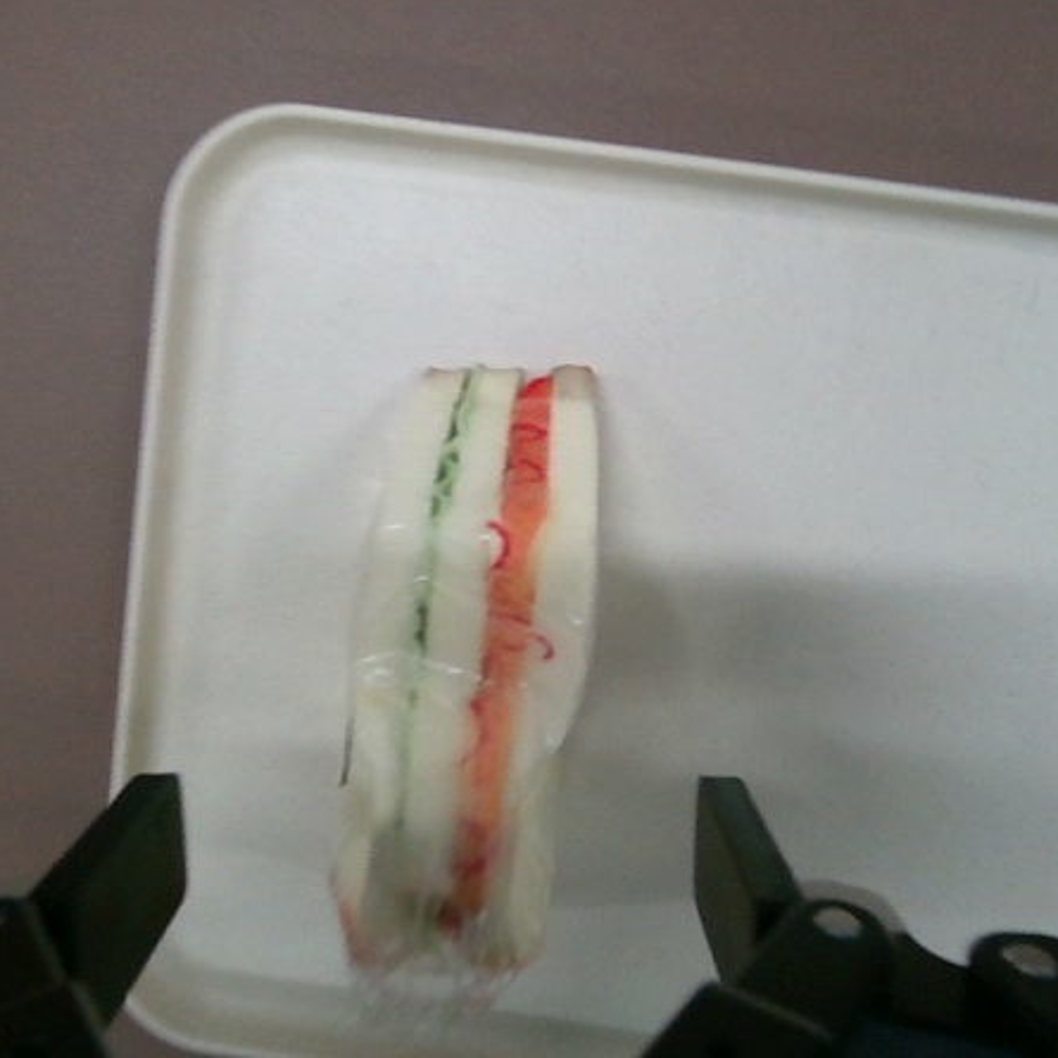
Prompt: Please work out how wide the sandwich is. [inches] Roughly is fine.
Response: 2 inches

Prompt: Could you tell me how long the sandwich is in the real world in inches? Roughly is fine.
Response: 6 inches

